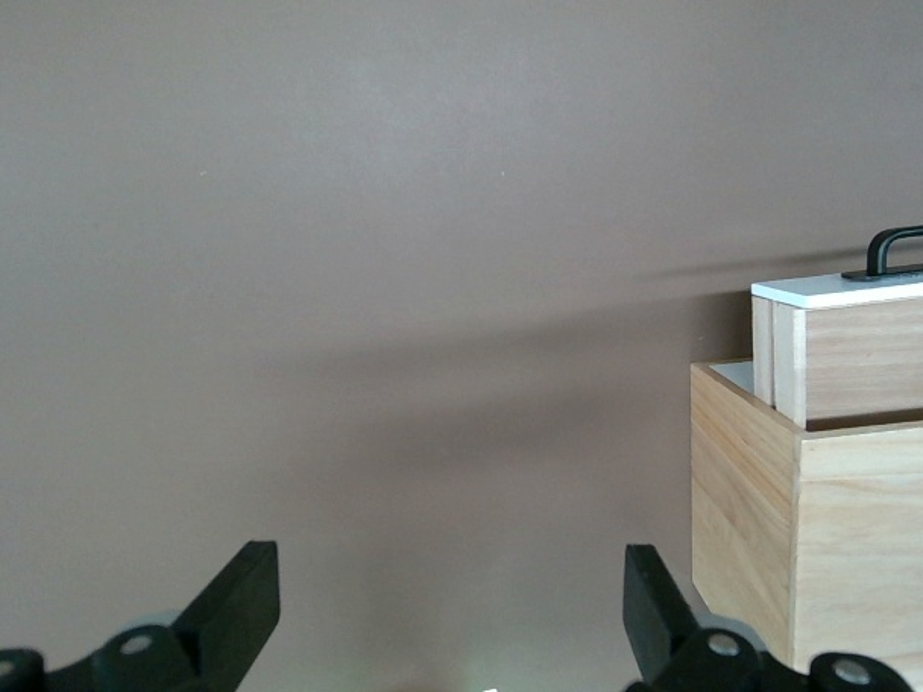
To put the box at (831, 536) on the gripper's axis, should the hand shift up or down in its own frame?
Down.

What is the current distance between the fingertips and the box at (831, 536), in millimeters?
370 millimeters.

